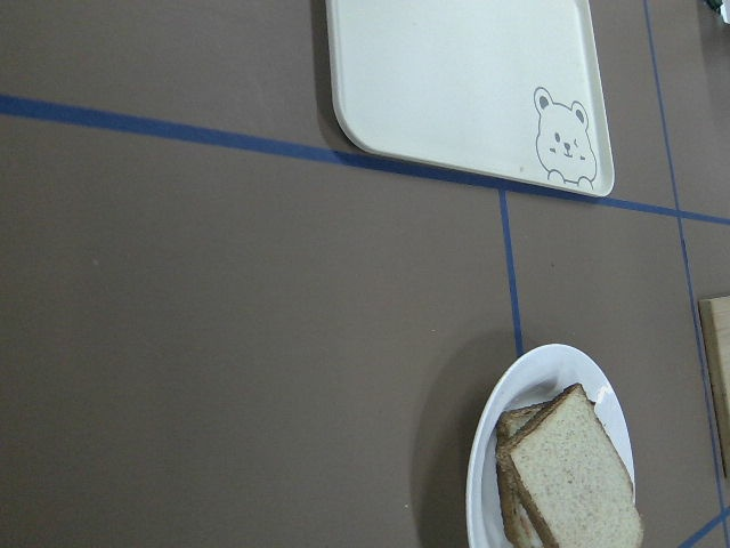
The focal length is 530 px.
Prompt: What depth does the camera see the point at (517, 188) at (centimeters)? Number only.
Response: 49.8

Prompt: At what distance from the camera does the point at (533, 378) appear (centimeters)? Number only.
Response: 43.6

Prompt: Which is the more faraway one, the point at (540, 59) or the point at (14, 279)?
Response: point at (540, 59)

Prompt: What depth would a depth sensor at the camera report for the point at (61, 214) (centimeters)? Number only.
Response: 25.9

